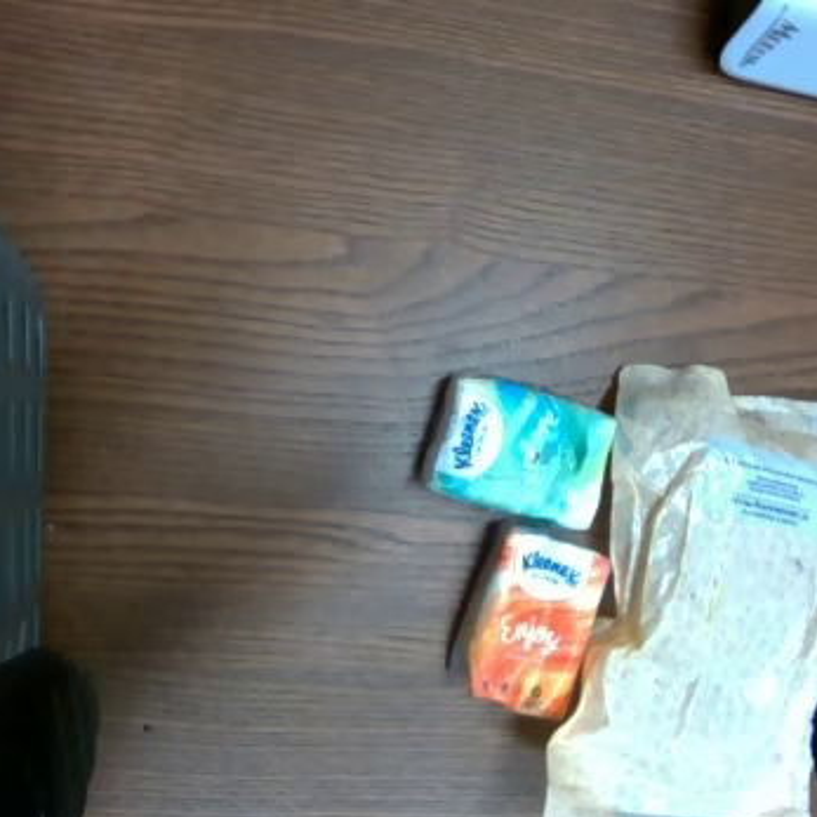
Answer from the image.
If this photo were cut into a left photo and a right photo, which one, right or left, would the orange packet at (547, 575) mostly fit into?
right
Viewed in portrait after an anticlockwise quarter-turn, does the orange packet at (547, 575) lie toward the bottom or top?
top
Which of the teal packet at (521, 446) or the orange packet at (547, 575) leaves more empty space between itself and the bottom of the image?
the teal packet
